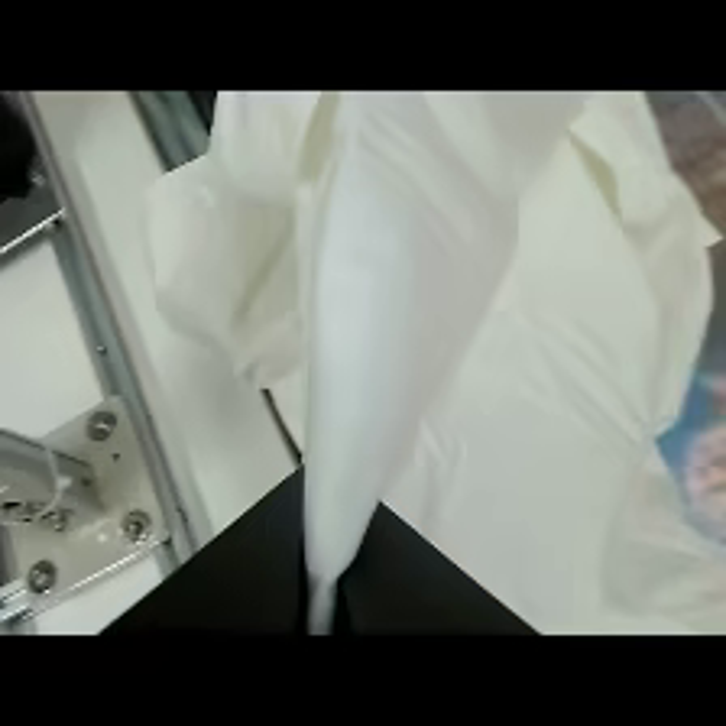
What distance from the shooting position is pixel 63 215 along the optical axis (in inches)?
22.66

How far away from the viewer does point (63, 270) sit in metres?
0.57

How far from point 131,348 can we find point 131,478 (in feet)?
0.32

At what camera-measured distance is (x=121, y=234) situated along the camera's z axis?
555 mm

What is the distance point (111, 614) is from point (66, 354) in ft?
0.63

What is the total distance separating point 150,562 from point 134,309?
18.1cm

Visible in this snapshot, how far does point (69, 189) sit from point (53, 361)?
146 millimetres

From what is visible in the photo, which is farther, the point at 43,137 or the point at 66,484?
the point at 43,137

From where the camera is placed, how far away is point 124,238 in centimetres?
55.3

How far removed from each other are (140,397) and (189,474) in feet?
0.23

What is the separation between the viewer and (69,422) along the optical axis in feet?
1.68

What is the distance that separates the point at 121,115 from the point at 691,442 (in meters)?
0.48

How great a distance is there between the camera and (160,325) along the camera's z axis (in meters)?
0.52

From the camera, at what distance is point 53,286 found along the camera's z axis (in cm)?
56.6

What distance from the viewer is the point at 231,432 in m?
0.47

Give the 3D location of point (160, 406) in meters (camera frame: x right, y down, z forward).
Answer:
(-0.103, 0.002, 0.495)

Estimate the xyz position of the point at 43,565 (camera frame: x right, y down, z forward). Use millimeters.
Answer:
(-175, 104, 479)

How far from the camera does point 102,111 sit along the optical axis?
60.8cm

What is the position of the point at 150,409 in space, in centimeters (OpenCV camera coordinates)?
(-11.0, 0.4, 49.7)
